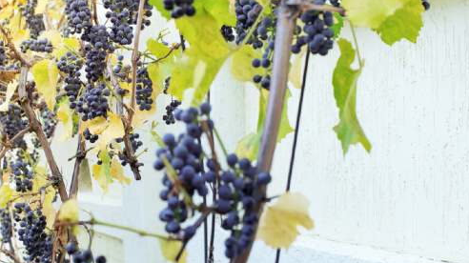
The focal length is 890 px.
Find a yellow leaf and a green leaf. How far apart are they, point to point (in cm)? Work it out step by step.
Yellow leaf: pixel (284, 220), depth ≈ 85.9 cm
Green leaf: pixel (348, 98), depth ≈ 100.6 cm
Gap in the image plane ≈ 15.0 cm
Depth gap = 100.6 - 85.9 = 14.7 cm
Distance = sqrt(gap in the image plane^2 + depth gap^2) = sqrt(15.0^2 + 14.7^2) = 21.0 cm
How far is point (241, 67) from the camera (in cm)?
107.6
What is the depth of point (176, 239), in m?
0.85
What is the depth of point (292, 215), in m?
0.85
